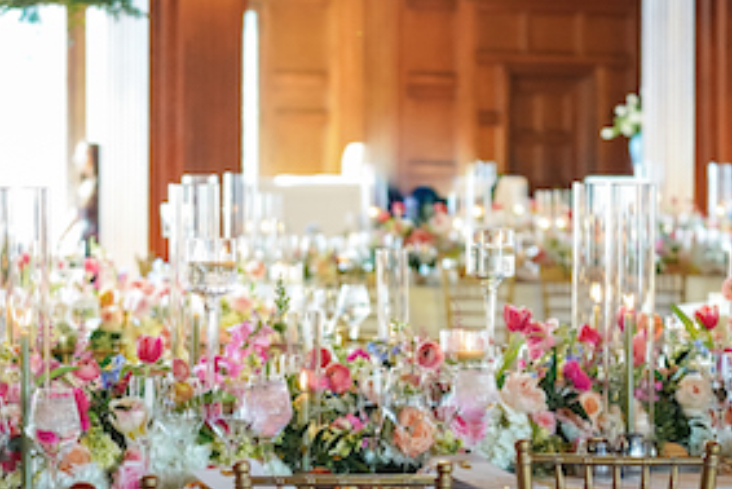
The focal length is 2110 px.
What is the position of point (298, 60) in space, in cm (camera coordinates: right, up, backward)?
(-49, 132, -1529)

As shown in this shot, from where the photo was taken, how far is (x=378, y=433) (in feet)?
13.1

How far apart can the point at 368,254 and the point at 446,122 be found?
6122mm

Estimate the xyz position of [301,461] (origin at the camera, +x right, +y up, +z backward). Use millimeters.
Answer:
(-122, -411, -3986)

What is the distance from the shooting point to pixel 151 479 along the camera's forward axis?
3080 millimetres

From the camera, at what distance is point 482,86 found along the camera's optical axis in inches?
622

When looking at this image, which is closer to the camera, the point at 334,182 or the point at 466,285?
the point at 466,285

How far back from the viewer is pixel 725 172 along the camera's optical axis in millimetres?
12304

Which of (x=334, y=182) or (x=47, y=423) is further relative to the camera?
(x=334, y=182)

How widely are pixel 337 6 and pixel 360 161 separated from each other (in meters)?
1.27

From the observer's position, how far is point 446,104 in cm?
1566

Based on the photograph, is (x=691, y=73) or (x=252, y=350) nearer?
(x=252, y=350)

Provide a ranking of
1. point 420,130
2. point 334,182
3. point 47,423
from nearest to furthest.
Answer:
point 47,423 → point 334,182 → point 420,130

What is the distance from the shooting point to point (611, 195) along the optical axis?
4.16 m

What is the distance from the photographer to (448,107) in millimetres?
15674

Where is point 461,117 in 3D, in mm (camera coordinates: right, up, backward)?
(705, 934, -15699)

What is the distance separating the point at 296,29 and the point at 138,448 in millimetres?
11574

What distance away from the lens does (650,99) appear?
45.3 feet

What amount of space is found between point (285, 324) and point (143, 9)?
227 inches

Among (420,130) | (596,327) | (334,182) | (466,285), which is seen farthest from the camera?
(420,130)

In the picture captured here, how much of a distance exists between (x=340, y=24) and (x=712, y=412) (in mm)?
11159

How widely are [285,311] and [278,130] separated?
10.3 m

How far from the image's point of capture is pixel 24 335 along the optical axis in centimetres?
380
